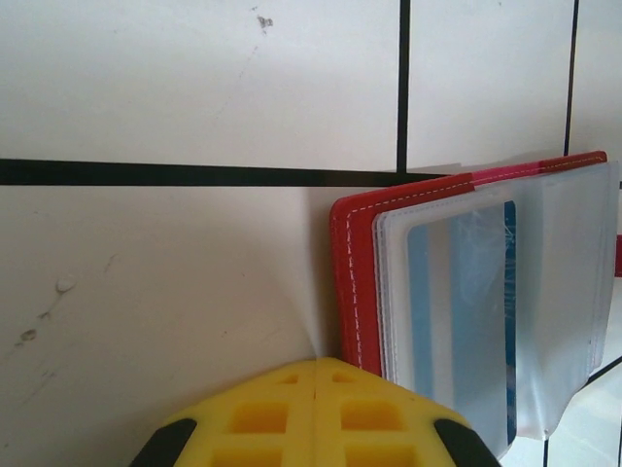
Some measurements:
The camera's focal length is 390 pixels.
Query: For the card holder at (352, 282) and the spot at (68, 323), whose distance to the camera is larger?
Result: card holder at (352, 282)
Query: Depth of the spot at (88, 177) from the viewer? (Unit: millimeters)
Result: 63
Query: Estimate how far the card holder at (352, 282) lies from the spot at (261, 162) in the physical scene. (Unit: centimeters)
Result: 3.3
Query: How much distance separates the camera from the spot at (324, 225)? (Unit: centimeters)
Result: 9.2
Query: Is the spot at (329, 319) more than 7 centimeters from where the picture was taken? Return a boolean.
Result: true
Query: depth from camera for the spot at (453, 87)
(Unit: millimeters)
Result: 114
